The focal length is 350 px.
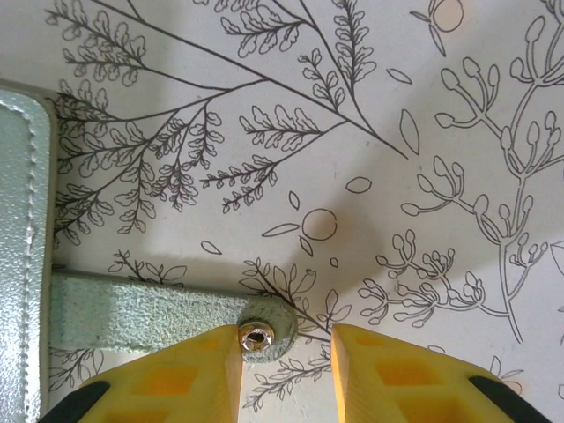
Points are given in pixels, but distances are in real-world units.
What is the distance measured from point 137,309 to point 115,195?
0.100 feet

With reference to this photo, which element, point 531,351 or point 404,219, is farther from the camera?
point 531,351

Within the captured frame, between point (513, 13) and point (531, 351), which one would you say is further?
point (531, 351)

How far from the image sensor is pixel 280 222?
86mm

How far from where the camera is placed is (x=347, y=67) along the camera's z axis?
7.5 cm

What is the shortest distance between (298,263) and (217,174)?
0.031 metres

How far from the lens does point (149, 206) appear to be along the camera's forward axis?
81mm

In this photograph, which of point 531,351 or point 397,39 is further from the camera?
point 531,351

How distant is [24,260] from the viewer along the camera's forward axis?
79 mm

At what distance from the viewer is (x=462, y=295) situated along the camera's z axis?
0.101 m

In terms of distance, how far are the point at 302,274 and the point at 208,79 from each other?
0.053m

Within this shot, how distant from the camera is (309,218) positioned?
0.087 m

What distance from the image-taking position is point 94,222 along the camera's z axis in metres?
0.080

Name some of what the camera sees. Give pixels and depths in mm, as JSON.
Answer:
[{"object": "metal snap", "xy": [256, 335], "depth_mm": 93}]

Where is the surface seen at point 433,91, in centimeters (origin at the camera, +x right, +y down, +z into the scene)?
(3.4, -2.8, 7.9)

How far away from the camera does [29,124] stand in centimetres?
7.0

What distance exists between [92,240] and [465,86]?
0.313ft

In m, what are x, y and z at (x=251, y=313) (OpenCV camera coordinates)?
(-0.009, 0.027, 0.091)
